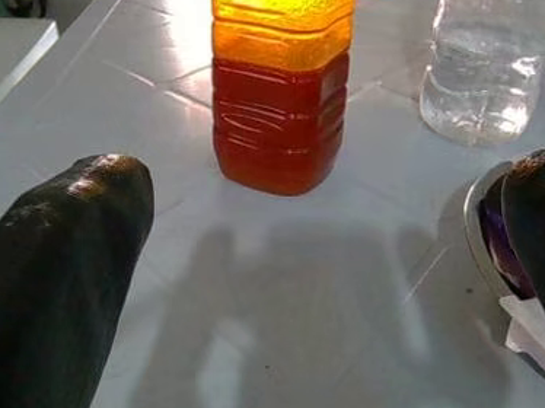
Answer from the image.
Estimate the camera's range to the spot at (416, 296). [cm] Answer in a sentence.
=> Relative to the camera, the spot at (416, 296) sits at a depth of 22.7 cm.
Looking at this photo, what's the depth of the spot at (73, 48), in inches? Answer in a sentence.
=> The spot at (73, 48) appears at a camera distance of 18.3 in.
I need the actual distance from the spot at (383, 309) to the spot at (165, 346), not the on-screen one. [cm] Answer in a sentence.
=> Between the spot at (383, 309) and the spot at (165, 346), the distance is 7.9 cm.
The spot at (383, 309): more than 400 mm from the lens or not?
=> no
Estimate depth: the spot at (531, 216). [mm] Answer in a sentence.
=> The spot at (531, 216) sits 90 mm from the camera.
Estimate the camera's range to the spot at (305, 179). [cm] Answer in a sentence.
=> Measured from the camera, the spot at (305, 179) is 26.7 cm away.
